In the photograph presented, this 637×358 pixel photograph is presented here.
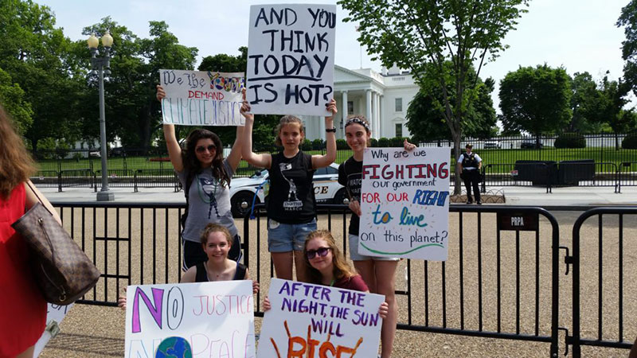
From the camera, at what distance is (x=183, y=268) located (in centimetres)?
380

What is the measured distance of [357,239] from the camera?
3.70 m

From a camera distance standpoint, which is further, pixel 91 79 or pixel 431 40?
pixel 91 79

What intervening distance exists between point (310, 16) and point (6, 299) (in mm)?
2830

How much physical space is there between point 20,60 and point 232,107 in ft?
164

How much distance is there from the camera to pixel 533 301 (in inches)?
211

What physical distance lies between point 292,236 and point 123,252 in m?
6.00

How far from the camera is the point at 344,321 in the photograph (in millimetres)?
3162

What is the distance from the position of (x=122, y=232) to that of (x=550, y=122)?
208 ft

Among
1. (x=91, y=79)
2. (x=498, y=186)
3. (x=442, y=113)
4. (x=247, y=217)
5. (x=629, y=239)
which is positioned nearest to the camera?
(x=247, y=217)

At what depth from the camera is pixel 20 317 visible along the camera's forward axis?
6.95 ft

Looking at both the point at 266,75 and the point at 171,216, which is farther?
the point at 171,216

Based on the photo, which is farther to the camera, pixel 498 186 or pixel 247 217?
pixel 498 186

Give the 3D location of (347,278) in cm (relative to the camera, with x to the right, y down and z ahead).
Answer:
(19, 67, 332)

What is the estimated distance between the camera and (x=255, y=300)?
5.28m

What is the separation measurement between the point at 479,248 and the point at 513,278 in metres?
2.53

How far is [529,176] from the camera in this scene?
2256 centimetres

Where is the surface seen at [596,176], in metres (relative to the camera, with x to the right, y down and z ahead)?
(13.05, -0.13, 23.30)

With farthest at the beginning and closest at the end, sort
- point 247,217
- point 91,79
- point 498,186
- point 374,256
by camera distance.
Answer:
point 91,79 → point 498,186 → point 247,217 → point 374,256

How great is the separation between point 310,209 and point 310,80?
102 centimetres

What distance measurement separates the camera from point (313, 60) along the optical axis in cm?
391

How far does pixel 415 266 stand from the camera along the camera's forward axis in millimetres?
7184

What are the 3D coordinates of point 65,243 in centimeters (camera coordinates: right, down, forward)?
(-112, 28, 219)
